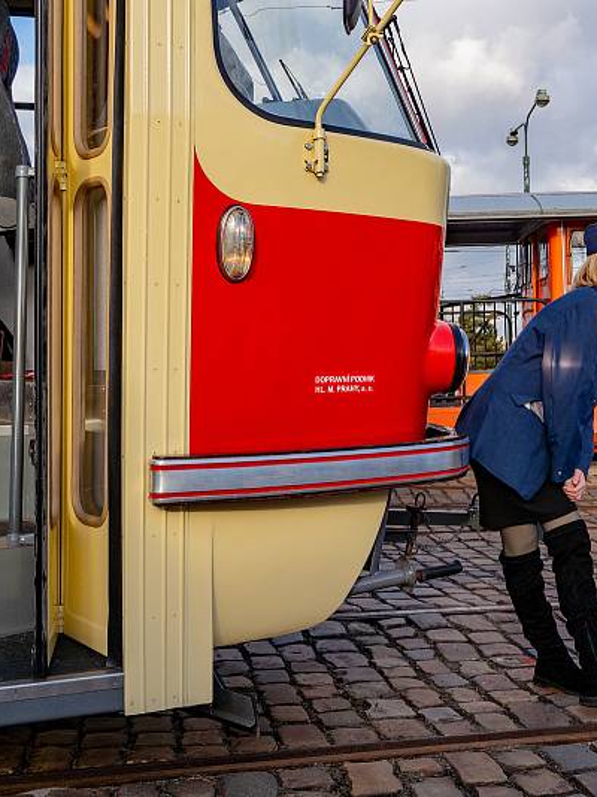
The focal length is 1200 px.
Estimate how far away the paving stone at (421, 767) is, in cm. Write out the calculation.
Edge pixels: (398, 771), (444, 766)
True size: about 14.1 cm
Size in pixels = sqrt((444 - 398)^2 + (771 - 766)^2) = 46 px
Distance = focal length * true size / size in pixels = 1200 * 14.1 / 46 = 367.8 cm
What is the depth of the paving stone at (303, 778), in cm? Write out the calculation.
Edge pixels: (279, 778), (332, 778)
True size: about 15.7 cm
Size in pixels = 332 - 279 = 53 px
Distance = focal length * true size / size in pixels = 1200 * 15.7 / 53 = 355.5 cm
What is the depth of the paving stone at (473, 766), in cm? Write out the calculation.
Edge pixels: (447, 755), (507, 779)
True size: about 19.7 cm
Size in pixels = sqrt((507 - 447)^2 + (779 - 755)^2) = 65 px
Distance = focal length * true size / size in pixels = 1200 * 19.7 / 65 = 363.7 cm
